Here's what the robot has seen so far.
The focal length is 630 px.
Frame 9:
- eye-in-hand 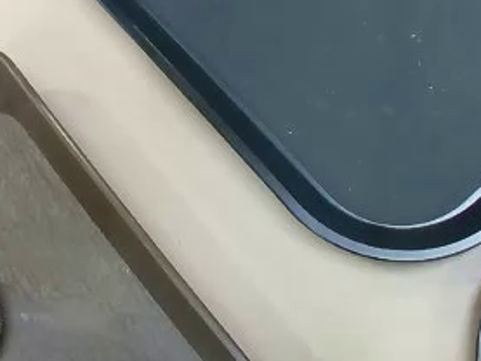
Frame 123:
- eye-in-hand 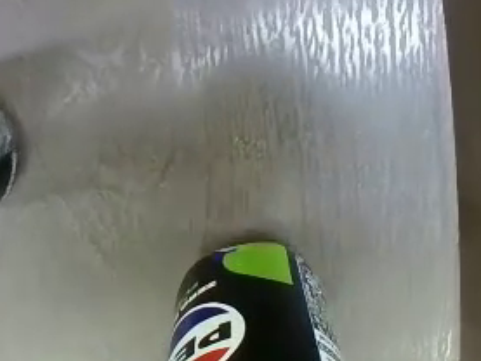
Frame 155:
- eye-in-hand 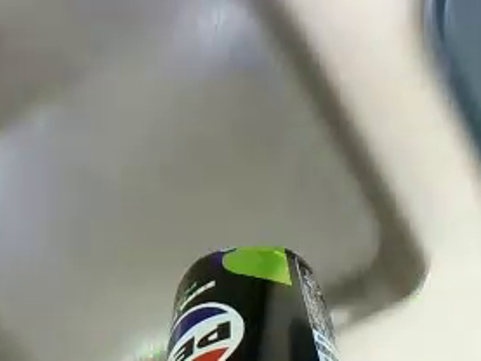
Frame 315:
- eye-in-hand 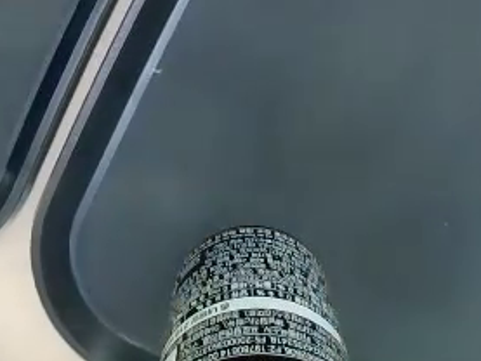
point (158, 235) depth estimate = 26.0 cm
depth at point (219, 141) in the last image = 25.4 cm
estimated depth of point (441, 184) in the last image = 25.6 cm
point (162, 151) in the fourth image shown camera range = 25.4 cm
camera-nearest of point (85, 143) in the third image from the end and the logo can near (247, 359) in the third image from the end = The logo can near (247, 359) in the third image from the end
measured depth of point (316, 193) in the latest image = 25.7 cm
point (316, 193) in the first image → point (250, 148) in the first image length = 3.2 cm
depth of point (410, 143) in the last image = 25.4 cm
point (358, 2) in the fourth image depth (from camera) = 24.4 cm
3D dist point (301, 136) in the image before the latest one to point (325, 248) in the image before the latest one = 6.6 cm
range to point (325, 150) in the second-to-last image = 32.2 cm
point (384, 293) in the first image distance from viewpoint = 23.5 cm
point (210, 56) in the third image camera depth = 30.8 cm
